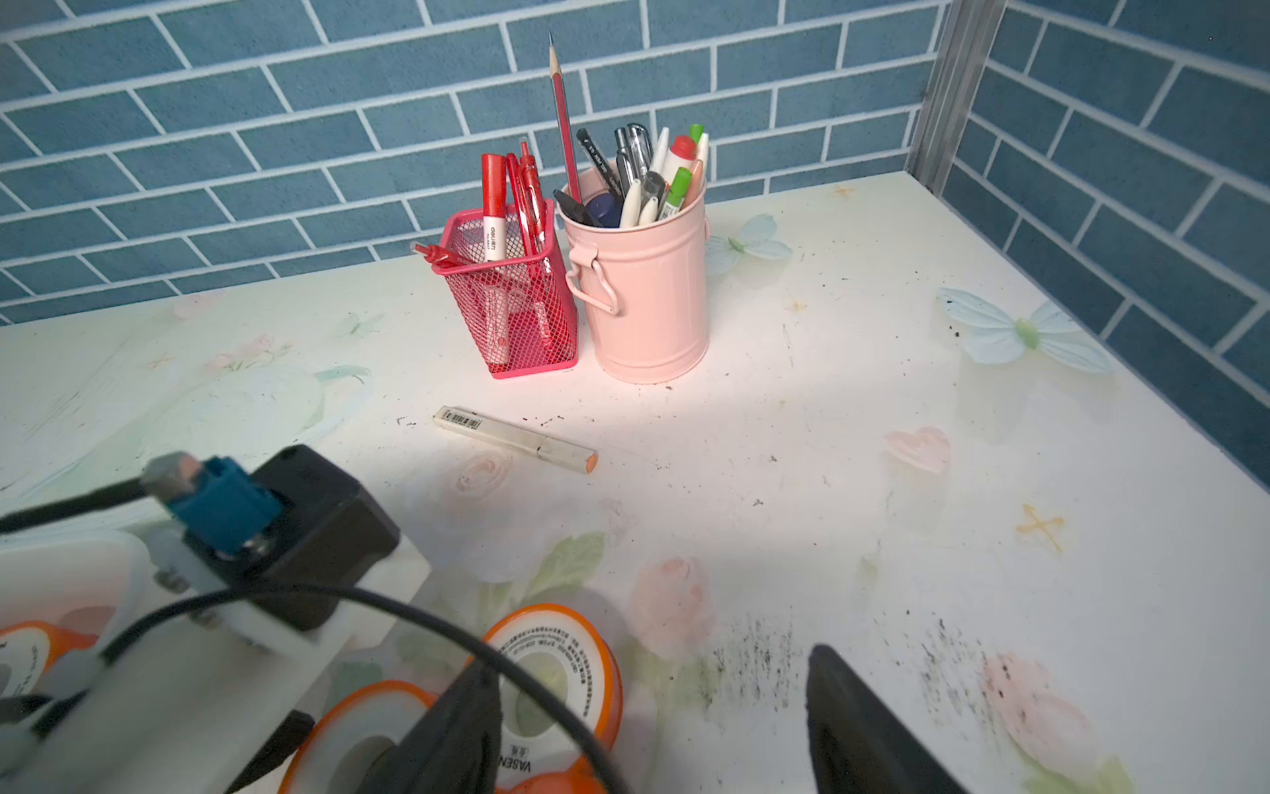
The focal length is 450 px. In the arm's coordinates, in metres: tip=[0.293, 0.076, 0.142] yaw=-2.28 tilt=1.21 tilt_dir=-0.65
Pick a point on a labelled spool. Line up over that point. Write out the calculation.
Labelled spool: at (544, 635)
Going straight down, the gripper lands at: (688, 760)
Error right in the image ≈ -0.061 m
Error up in the image ≈ 0.041 m
Image right, in the arm's axes = (cos(yaw), sin(yaw)) = (cos(-2.28), sin(-2.28)) = (-0.651, -0.759)
Image up, in the arm's axes = (-sin(yaw), cos(yaw)) = (0.759, -0.651)
Move = error right * image right + error up * image up = -0.061 * (-0.651, -0.759) + 0.041 * (0.759, -0.651) = (0.071, 0.020) m
New position = tip + move = (0.293, 0.076) + (0.071, 0.020) = (0.364, 0.096) m
Distance to move = sqrt(0.071^2 + 0.020^2) = 0.074 m
Lined up before moving (within 0.02 m)? 0.074 >= 0.02, so no
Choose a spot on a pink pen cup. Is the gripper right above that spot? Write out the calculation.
Pink pen cup: at (637, 268)
Going straight down, the gripper lands at: (688, 760)
Error right in the image ≈ -0.011 m
Error up in the image ≈ 0.216 m
Image right, in the arm's axes = (cos(yaw), sin(yaw)) = (cos(-2.28), sin(-2.28)) = (-0.651, -0.759)
Image up, in the arm's axes = (-sin(yaw), cos(yaw)) = (0.759, -0.651)
Move = error right * image right + error up * image up = -0.011 * (-0.651, -0.759) + 0.216 * (0.759, -0.651) = (0.171, -0.132) m
New position = tip + move = (0.293, 0.076) + (0.171, -0.132) = (0.464, -0.056) m
Distance to move = sqrt(0.171^2 + (-0.132)^2) = 0.216 m
Lined up (within 0.02 m)? 0.216 >= 0.02, so no
